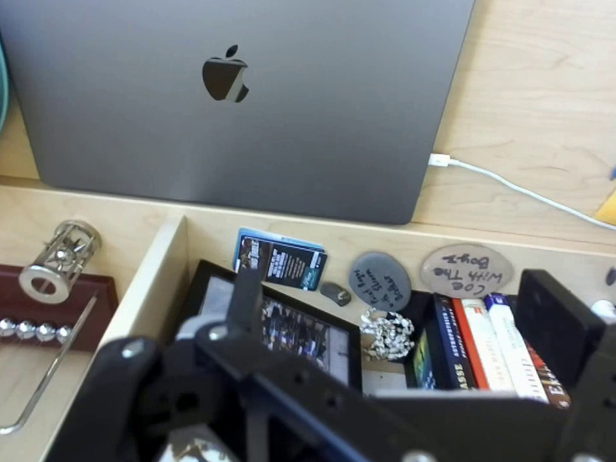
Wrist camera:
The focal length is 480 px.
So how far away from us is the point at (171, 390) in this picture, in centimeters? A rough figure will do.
Roughly 11 centimeters from the viewpoint.
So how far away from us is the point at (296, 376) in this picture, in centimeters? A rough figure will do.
Roughly 9 centimeters from the viewpoint.
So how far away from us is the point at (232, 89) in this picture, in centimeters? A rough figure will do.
Roughly 39 centimeters from the viewpoint.
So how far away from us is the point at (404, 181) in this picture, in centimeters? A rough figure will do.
Roughly 43 centimeters from the viewpoint.
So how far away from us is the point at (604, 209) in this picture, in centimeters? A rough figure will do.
Roughly 46 centimeters from the viewpoint.
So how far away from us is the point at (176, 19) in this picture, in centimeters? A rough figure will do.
Roughly 36 centimeters from the viewpoint.
